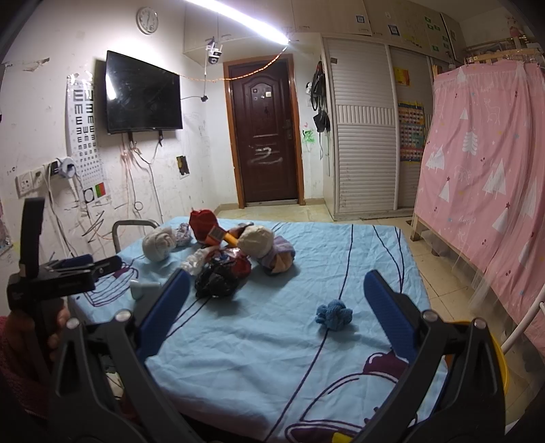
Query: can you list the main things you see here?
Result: bed, bundled items, tv, wall clock, door, shuttered cabinet, pink curtain
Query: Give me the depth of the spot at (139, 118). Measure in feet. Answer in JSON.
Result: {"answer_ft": 3.6}
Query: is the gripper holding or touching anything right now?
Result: no, its jaws are open and there's nothing between them but a view of the bed.
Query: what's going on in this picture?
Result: a robot gripper is reaching over a bed with a light blue sheet, with a pile of bundled items on it, in a room with a wall-mounted tv, a dark door and a pink curtain.
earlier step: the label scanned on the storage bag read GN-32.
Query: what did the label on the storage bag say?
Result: GN-32
